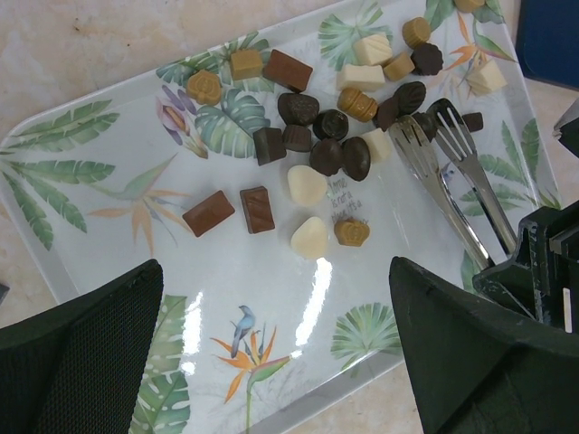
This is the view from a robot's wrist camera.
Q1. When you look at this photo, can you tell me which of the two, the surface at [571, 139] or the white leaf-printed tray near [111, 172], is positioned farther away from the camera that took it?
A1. The white leaf-printed tray near [111, 172], by depth.

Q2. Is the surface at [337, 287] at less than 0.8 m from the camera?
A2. Yep.

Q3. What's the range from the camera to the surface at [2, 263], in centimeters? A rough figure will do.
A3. Maybe 28 cm.

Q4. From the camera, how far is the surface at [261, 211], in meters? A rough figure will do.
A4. It's about 0.31 m away.

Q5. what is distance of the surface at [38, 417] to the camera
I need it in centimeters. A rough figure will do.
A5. Looks like 7 cm.

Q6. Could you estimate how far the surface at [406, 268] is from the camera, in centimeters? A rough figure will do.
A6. Somewhere near 13 cm.

